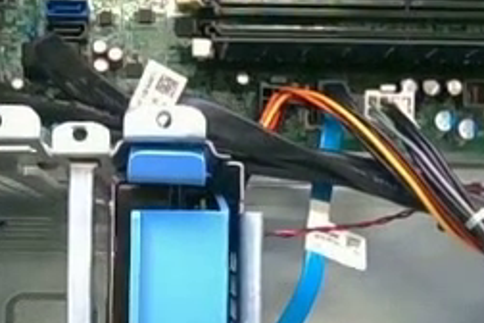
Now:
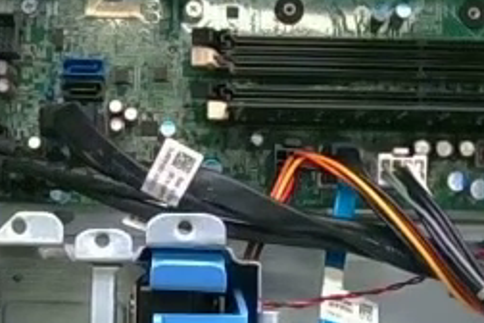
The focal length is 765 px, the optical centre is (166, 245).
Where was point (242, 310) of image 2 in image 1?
[224, 209]
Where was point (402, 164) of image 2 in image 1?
[389, 100]
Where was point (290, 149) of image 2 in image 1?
[276, 86]
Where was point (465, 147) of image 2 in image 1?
[453, 85]
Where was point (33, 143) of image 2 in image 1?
[16, 84]
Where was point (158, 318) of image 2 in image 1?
[136, 214]
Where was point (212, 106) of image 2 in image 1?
[197, 44]
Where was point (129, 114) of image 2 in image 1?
[113, 54]
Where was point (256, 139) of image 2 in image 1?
[242, 79]
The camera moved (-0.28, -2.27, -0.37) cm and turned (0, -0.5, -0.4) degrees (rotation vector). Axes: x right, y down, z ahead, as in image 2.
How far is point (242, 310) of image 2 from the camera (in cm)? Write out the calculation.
Match in image 1: (224, 209)
Lens distortion: small
With the camera's turn undone = (224, 209) rotated by (0, 0.5, 0.4) degrees = (231, 209)
Parallax in y = 209 - 310 = -101 px
Pixels from centre = 209 - 245 = -36 px
Depth = (focal length · move down - pixels from centre · move ahead) / parallax = (765 · (-2.27) - (-36) · (-0.37)) / (-101) = (-1736.55 - 13.32) / (-101) = -1749.87 / (-101) = 17.3 cm
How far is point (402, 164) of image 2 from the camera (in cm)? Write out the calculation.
Match in image 1: (389, 100)
Lens distortion: small
With the camera's turn undone = (389, 100) rotated by (0, 0.5, 0.4) degrees = (397, 101)
Parallax in y = 101 - 164 = -63 px
Pixels from centre = 101 - 245 = -144 px
Depth = (focal length · move down - pixels from centre · move ahead) / parallax = (765 · (-2.27) - (-144) · (-0.37)) / (-63) = (-1736.55 - 53.28) / (-63) = -1789.83 / (-63) = 28.4 cm
